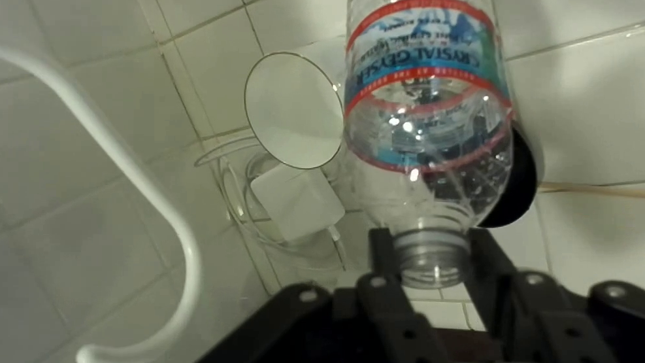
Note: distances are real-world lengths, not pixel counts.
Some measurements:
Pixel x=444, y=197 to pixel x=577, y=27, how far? 9.3 inches.
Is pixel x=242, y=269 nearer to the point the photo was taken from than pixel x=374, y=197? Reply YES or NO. NO.
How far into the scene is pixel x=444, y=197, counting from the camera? 6.5 inches.
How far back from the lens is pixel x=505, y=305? 5.1 inches.
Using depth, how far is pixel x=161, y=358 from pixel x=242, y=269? 5.5 inches.
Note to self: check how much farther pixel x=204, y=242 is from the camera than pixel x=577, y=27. 8.8 inches.
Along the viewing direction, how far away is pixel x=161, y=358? 19.6 inches.
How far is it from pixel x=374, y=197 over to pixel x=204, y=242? 16.1 inches.
